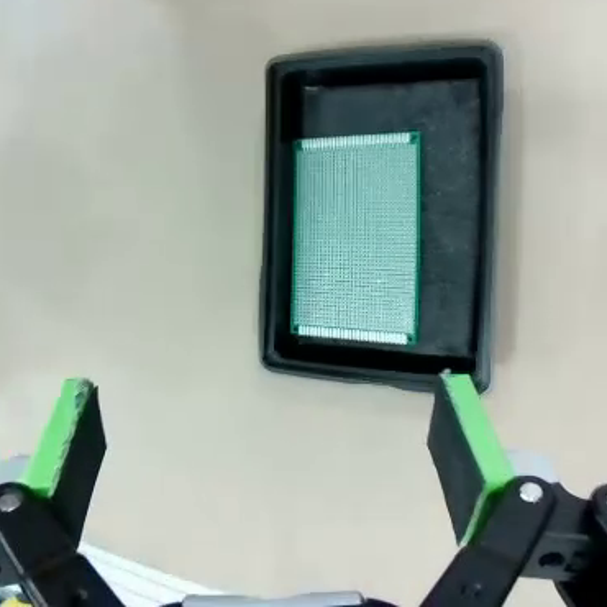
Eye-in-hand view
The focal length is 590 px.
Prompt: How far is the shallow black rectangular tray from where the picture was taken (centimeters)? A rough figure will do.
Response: 35 cm

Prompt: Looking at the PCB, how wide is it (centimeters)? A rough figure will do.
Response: 8 cm

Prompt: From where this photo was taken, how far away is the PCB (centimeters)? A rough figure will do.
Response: 34 cm

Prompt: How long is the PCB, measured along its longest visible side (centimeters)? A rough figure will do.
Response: 12 cm

